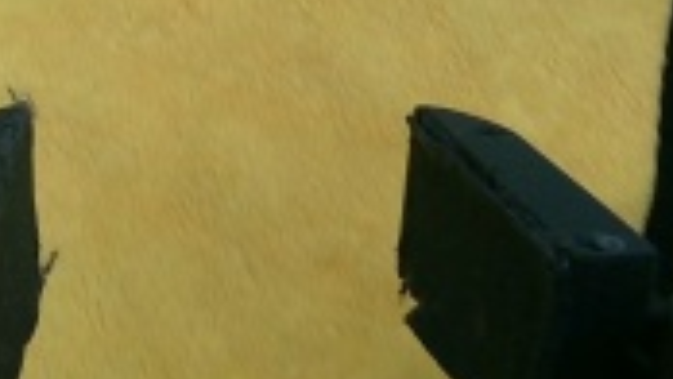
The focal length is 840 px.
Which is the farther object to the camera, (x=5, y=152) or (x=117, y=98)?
(x=117, y=98)

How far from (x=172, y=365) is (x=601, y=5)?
15.7 centimetres

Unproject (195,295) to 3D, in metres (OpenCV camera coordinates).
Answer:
(-0.032, 0.024, 0.189)

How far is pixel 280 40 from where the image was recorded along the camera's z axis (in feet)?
0.761

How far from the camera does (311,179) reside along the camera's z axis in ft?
0.686

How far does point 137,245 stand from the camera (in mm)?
194

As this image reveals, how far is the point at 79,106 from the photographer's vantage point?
0.212 m

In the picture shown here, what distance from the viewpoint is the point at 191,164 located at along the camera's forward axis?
20.7 centimetres

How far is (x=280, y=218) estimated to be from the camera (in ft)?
0.664

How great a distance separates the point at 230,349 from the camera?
0.603ft

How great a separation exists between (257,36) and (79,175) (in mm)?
65

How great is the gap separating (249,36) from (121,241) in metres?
0.071

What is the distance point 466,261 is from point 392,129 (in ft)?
0.435

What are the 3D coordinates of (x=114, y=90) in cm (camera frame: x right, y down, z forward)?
(-5.9, -2.6, 21.6)

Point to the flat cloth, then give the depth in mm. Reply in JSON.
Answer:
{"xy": [110, 44], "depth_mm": 225}

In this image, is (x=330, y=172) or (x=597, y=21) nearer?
(x=330, y=172)

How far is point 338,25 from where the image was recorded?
0.237 m
